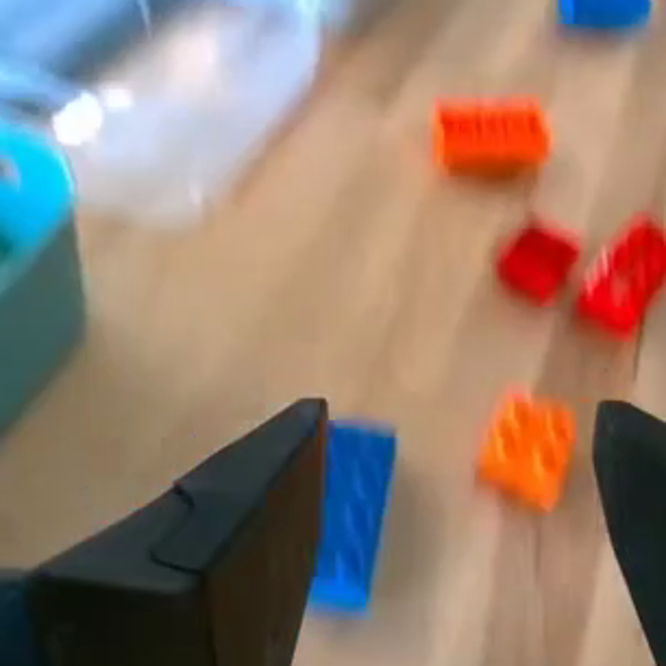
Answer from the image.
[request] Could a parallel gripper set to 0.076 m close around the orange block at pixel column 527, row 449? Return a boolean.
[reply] true
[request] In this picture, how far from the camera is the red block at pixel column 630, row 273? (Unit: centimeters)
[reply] 34.3 cm
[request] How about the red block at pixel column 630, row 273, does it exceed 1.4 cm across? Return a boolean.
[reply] true
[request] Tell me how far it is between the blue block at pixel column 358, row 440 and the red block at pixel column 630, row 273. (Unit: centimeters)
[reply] 16.1 cm
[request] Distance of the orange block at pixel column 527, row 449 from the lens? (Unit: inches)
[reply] 11.0 in
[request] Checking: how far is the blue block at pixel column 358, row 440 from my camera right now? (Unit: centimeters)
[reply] 27.2 cm
